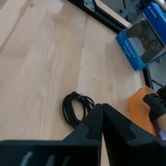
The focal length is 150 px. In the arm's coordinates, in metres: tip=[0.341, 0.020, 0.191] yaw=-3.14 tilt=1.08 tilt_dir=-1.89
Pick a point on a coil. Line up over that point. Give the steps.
Coil: at (76, 109)
Spot straight below the gripper: (30, 155)
Gap right in the picture ≈ 0.082 m
Gap up in the picture ≈ 0.107 m
Picture right, in the arm's axes = (cos(yaw), sin(yaw)) = (cos(-3.14), sin(-3.14)) = (-1.000, -0.002)
Picture up, in the arm's axes = (-sin(yaw), cos(yaw)) = (0.002, -1.000)
Move = gap right × picture right + gap up × picture up = 0.082 × (-1.000, -0.002) + 0.107 × (0.002, -1.000) = (-0.082, -0.107) m
Target = tip + move = (0.341, 0.020) + (-0.082, -0.107) = (0.259, -0.087) m
Distance to move = √((-0.082)² + (-0.107)²) = 0.135 m
Lined up already (within 0.02 m)? 0.135 ≥ 0.02, so no
